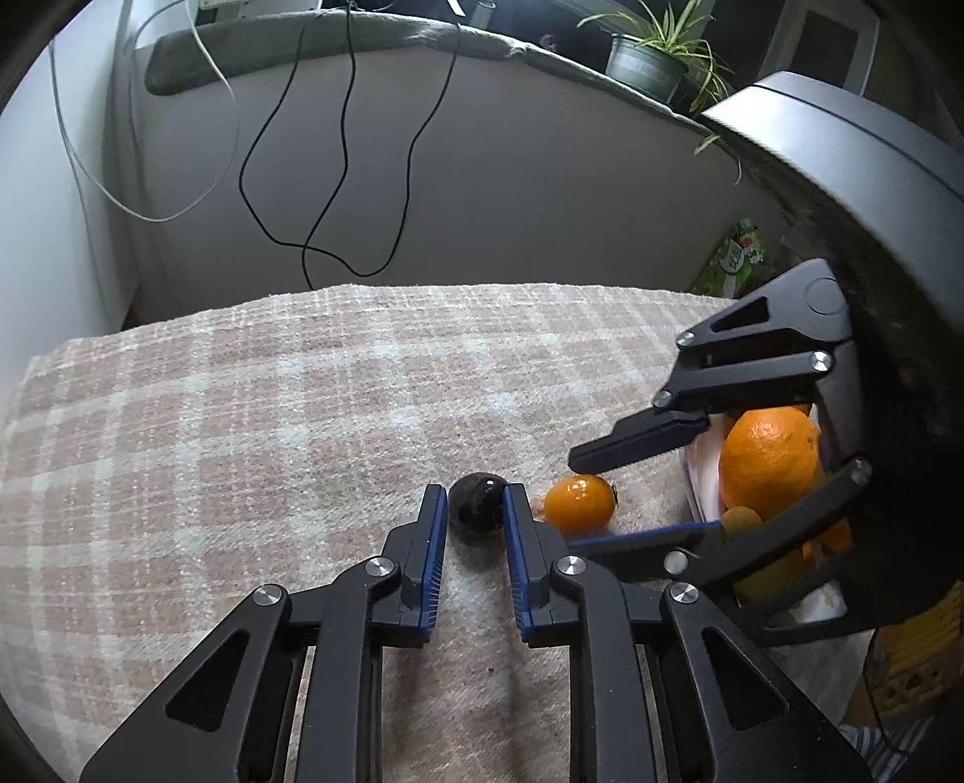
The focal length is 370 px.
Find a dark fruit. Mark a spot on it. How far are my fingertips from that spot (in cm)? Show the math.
Where the fingertips would meet: pixel (474, 497), depth ≈ 13.1 cm
Dark fruit: pixel (478, 500), depth ≈ 11.8 cm
Ahead = object depth - fingertip depth = 11.8 - 13.1 = -1.3 cm
Right of the fingertips ≈ 0.1 cm
Down from the fingertips ≈ -0.2 cm
Total distance = sqrt(ahead^2 + right^2 + down^2) = sqrt((-1.3)^2 + 0.1^2 + (-0.2)^2) = 1.3 cm
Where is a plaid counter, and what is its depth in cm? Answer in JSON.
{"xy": [240, 421], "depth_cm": 13.3}
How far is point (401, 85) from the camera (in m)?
0.286
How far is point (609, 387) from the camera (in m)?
0.205
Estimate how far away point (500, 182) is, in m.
0.446
